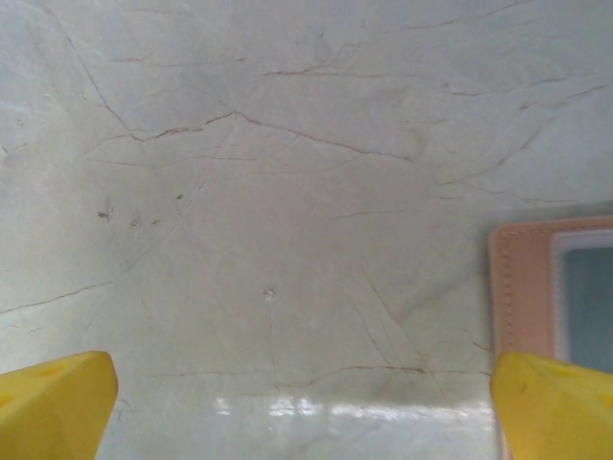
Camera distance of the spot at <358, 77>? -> 121 millimeters from the camera.
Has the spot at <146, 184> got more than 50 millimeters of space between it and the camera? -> yes
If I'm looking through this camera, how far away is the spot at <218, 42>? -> Close to 124 millimeters.
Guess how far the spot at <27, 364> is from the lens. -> About 130 millimeters from the camera.
